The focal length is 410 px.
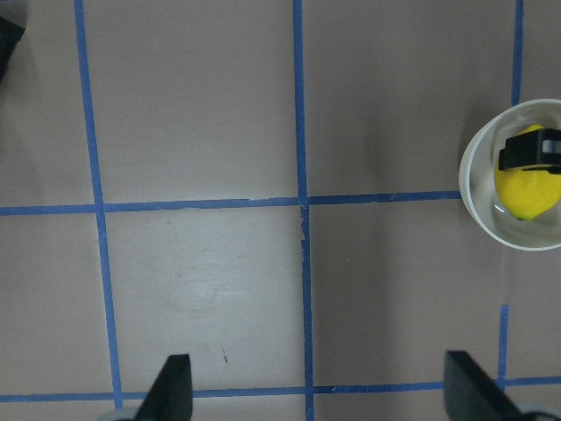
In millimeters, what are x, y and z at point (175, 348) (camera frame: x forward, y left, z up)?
(511, 129, -170)

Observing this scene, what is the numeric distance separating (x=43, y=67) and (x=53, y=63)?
1.3cm

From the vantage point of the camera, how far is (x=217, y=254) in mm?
493

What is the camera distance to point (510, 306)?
500mm

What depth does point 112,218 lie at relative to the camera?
0.488 m

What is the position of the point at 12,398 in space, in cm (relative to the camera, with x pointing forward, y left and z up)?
(52.1, 34.1, -23.8)

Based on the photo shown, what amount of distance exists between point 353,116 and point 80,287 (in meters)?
0.382

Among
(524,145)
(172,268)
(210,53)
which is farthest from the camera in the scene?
(172,268)

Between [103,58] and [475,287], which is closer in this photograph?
[103,58]

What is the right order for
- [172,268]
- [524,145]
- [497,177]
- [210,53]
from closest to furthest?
[524,145] → [497,177] → [210,53] → [172,268]

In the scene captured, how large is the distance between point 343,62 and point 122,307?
0.388 m

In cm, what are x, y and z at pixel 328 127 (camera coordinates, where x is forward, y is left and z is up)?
(47.1, -5.4, 9.4)

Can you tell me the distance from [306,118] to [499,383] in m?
0.406

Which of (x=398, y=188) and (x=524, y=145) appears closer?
(x=524, y=145)

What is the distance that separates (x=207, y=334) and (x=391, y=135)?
0.324m

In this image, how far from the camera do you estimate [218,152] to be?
1.563 feet

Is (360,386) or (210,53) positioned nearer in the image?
(210,53)

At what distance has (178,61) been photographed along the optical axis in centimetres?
46.2

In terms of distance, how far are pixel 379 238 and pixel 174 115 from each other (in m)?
0.277

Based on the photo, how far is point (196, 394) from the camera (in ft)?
1.702

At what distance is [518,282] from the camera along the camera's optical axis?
0.496 metres

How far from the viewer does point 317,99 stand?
0.467 m

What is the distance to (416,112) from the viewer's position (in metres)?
0.468
